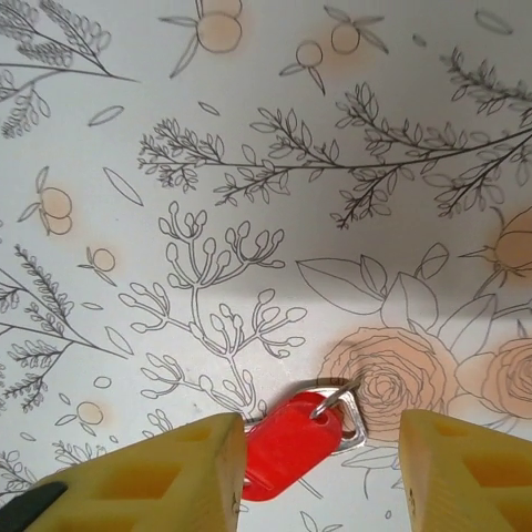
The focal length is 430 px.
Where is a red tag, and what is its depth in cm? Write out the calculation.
Pixel: (289, 442)
Endpoints: (262, 420), (305, 473)
Size in pixels = sqrt((305 - 262)^2 + (473 - 420)^2) = 68 px
True size: about 2.1 cm
Depth = focal length * true size / size in pixels = 430 * 2.1 / 68 = 13.3 cm
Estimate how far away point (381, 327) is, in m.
0.12
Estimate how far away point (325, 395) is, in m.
0.13
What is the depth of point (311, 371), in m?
0.13
